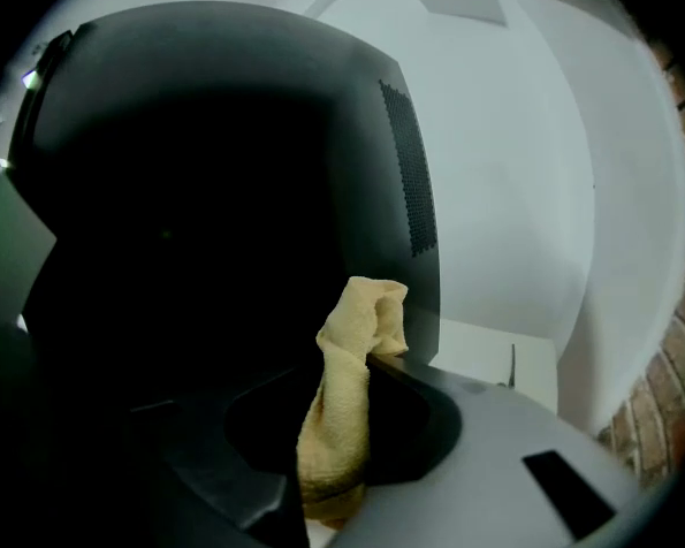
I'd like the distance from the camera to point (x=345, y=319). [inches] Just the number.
3.9

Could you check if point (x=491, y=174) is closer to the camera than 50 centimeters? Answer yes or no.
Yes

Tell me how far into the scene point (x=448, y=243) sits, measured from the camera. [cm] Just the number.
41.5

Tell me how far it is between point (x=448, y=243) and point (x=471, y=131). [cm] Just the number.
28.6

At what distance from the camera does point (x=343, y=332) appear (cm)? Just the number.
9.6

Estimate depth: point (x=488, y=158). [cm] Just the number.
27.7

